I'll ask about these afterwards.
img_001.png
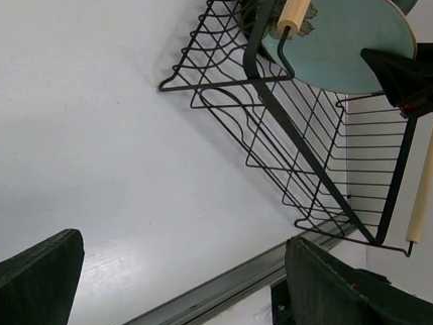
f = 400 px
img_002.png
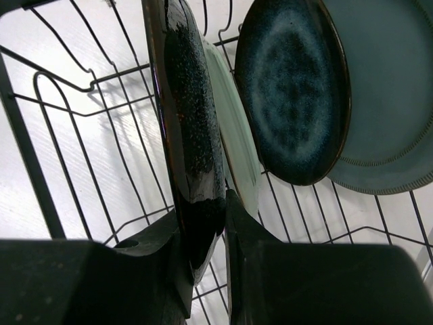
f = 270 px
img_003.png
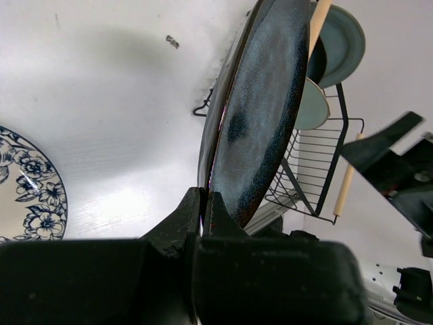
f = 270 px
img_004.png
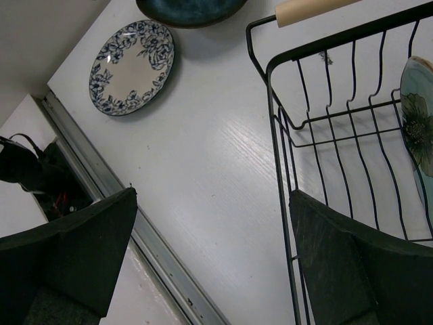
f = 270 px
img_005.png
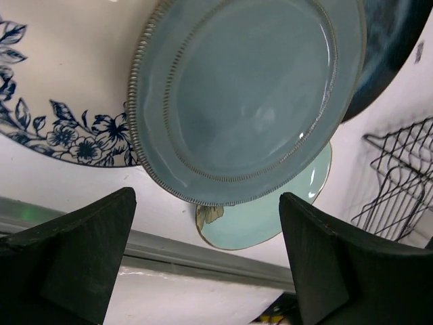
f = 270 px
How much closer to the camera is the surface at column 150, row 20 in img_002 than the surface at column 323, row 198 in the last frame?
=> 14.7 inches
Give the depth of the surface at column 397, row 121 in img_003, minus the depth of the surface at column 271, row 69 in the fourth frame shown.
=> 3.0 inches
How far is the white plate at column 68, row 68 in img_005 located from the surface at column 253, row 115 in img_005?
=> About 6.0 inches
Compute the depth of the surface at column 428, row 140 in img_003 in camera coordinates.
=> About 13.1 inches
